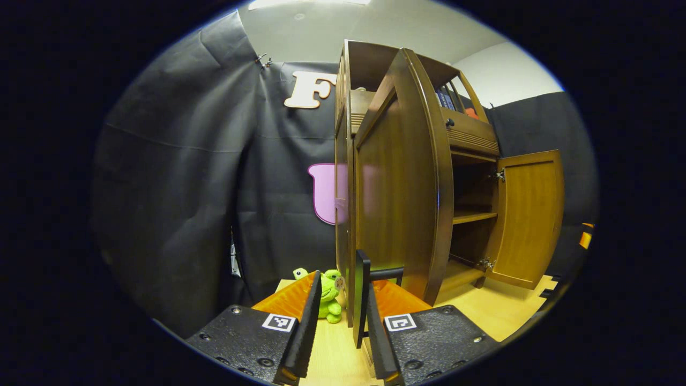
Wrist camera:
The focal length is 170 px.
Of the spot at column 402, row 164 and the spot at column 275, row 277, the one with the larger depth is the spot at column 275, row 277.
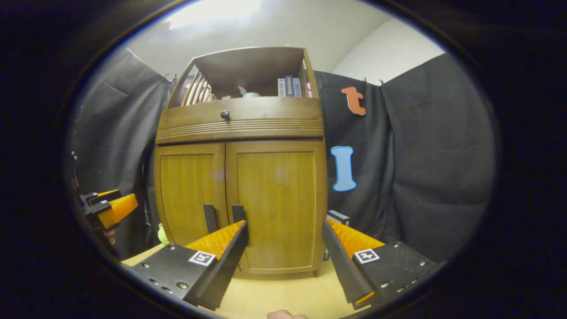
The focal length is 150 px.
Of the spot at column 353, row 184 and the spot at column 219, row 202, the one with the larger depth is the spot at column 353, row 184.
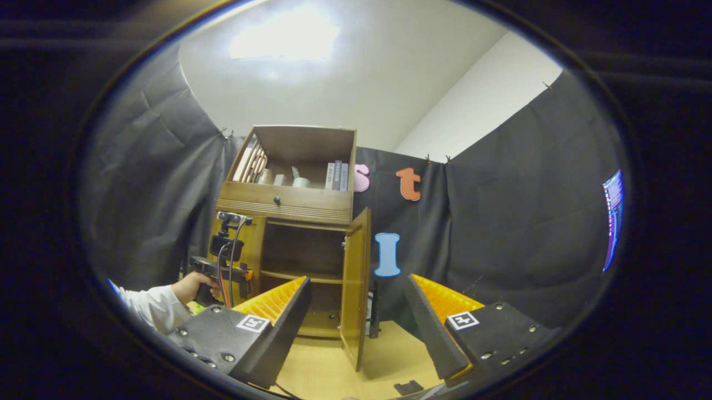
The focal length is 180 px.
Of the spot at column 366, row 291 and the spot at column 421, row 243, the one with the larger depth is the spot at column 421, row 243.
